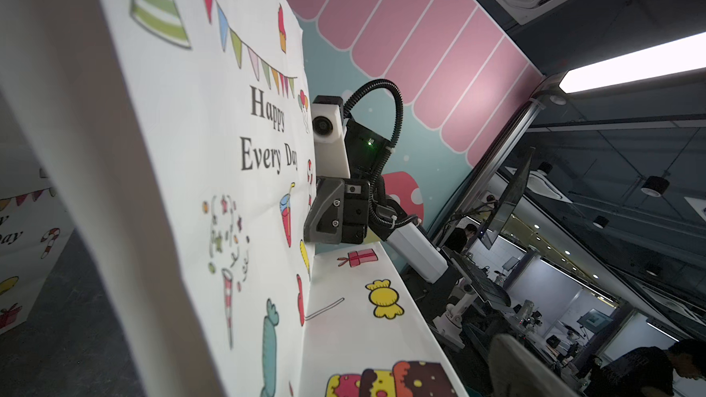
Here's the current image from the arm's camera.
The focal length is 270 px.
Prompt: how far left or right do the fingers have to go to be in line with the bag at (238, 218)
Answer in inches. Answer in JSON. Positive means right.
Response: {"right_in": -1.5}

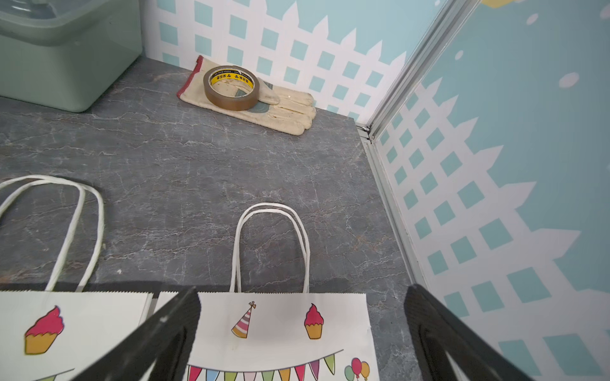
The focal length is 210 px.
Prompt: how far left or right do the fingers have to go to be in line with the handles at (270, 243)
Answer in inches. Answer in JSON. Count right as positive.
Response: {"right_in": -1.5}

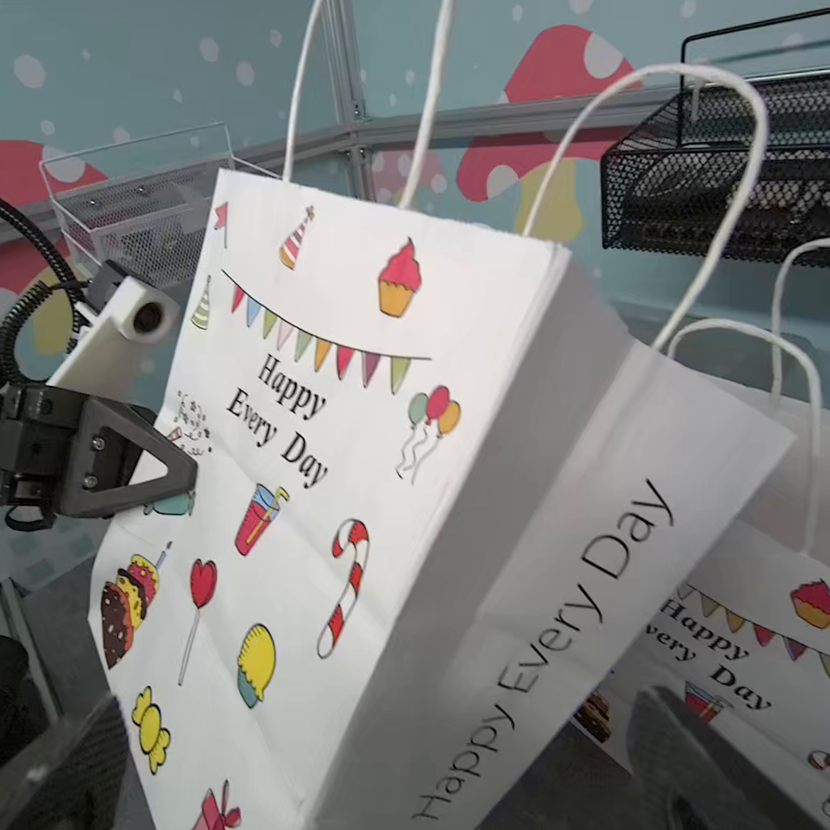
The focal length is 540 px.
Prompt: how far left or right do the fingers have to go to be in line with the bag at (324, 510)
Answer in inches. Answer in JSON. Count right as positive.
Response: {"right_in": -0.8}

